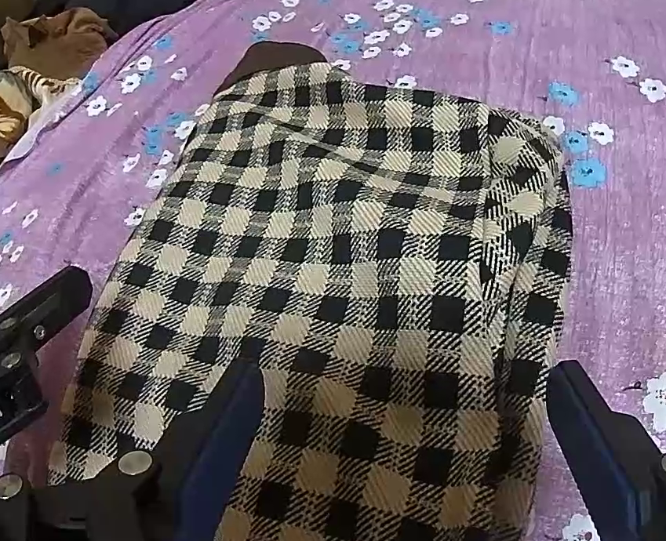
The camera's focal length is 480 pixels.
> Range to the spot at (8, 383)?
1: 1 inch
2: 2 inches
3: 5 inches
3
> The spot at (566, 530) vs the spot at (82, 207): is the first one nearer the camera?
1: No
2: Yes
2
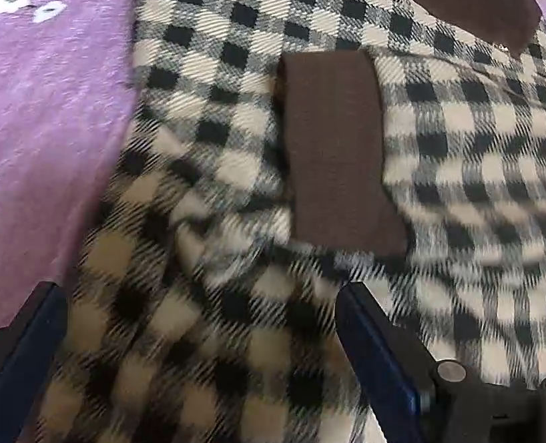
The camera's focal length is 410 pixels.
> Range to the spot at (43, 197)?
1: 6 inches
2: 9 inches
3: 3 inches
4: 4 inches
1
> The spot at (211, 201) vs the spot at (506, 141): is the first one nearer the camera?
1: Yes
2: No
1
